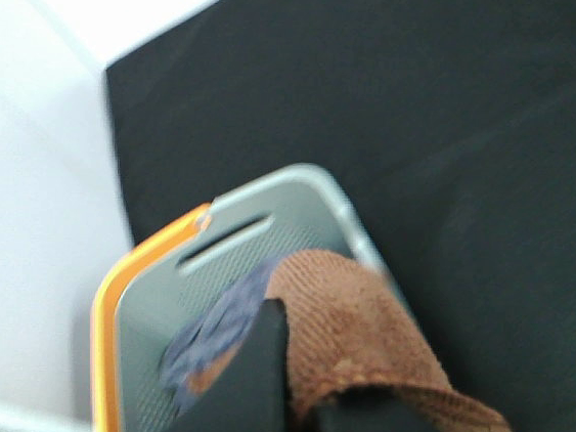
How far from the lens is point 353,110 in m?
0.728

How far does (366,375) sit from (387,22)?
2.563ft

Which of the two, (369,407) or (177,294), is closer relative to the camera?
(369,407)

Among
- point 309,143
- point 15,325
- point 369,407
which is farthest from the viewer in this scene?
point 309,143

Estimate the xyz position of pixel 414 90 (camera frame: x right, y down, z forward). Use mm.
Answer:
(178, -176, 704)

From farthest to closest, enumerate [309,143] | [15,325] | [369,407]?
[309,143] > [15,325] > [369,407]

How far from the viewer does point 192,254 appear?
22.57 inches

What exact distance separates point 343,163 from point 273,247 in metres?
0.182

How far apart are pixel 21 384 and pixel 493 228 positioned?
0.522 metres

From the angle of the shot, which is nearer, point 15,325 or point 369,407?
point 369,407

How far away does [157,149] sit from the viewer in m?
0.847

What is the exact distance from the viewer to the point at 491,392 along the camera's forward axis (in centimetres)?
50.8

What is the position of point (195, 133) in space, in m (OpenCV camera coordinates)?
(-0.152, -0.136, 0.829)

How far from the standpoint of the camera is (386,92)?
721 millimetres

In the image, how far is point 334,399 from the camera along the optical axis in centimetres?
7.7

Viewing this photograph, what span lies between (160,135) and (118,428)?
53.3 cm

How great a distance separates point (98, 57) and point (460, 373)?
885 millimetres

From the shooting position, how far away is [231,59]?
0.875 metres

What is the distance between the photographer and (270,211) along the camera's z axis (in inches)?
21.74

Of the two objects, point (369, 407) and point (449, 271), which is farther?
point (449, 271)

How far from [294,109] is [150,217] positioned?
27.8 centimetres

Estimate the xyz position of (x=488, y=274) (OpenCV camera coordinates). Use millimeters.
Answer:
(221, 65, 560)

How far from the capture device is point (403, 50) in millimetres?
743
